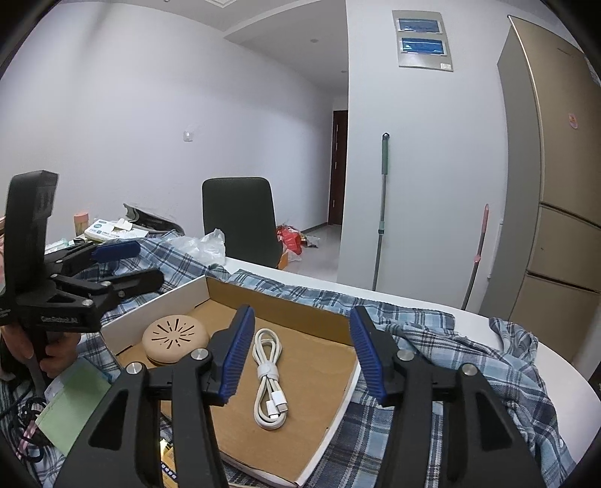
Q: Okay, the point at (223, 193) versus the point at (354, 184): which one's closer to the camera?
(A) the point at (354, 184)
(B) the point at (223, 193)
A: (B) the point at (223, 193)
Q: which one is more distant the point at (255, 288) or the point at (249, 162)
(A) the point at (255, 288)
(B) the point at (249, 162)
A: (B) the point at (249, 162)
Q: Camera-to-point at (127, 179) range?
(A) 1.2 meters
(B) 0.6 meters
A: (A) 1.2 meters
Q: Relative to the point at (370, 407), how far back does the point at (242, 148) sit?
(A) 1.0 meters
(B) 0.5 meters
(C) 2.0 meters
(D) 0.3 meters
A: (C) 2.0 meters
